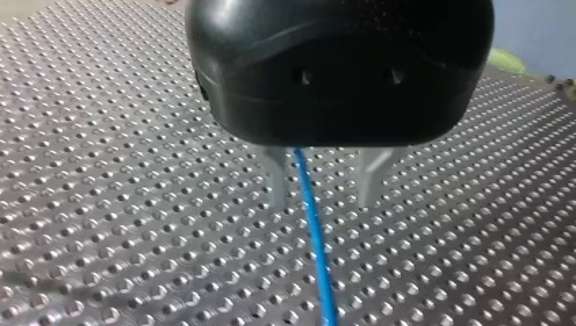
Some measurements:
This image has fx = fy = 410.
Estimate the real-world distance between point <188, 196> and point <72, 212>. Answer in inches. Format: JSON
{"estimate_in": 3.1}

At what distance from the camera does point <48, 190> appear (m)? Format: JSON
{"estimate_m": 0.298}

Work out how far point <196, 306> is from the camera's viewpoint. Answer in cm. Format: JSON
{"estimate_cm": 24.7}

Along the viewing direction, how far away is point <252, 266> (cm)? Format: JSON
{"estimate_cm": 27.8}

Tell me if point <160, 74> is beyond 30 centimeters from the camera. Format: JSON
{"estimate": true}

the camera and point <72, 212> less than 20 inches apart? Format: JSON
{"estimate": true}

